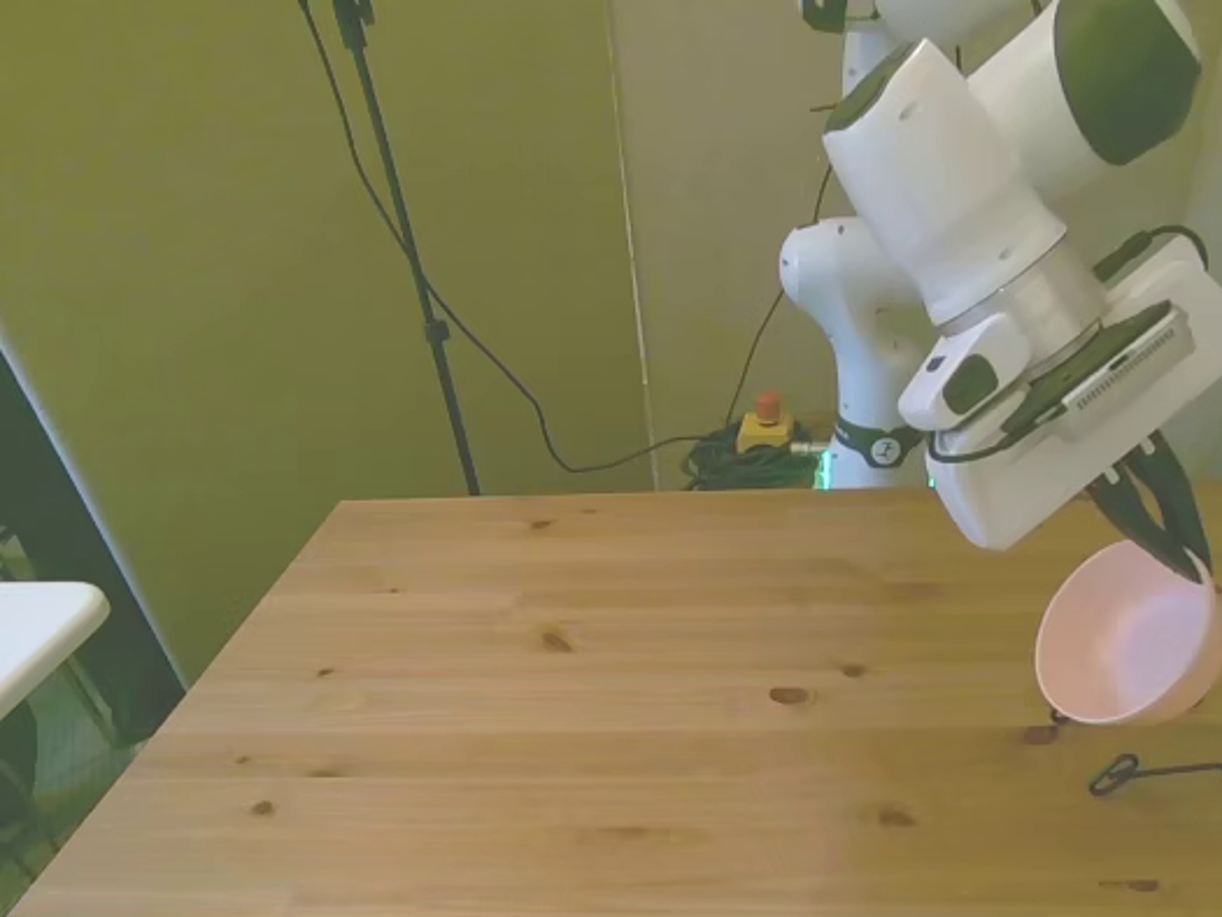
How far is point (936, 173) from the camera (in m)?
0.47
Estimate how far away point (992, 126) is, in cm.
48.1
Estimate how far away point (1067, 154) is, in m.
0.51
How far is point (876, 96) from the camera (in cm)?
46.8
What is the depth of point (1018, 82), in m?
0.51
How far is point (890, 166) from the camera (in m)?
0.47
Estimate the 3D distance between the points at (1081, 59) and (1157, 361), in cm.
16.6
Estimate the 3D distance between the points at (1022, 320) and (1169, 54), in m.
0.15
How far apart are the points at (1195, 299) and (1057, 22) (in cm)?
16.7
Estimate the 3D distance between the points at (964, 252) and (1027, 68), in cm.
11.6
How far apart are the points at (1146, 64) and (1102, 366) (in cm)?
15.4
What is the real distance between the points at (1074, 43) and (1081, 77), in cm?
1.8
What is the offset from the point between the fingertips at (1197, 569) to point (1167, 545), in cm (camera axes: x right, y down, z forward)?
-2.6, -1.4, -1.6
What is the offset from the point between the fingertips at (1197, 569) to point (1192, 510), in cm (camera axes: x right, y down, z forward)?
-1.2, -3.5, -1.8
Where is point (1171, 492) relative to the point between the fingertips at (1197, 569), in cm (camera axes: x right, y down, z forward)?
-2.6, -4.6, -2.2
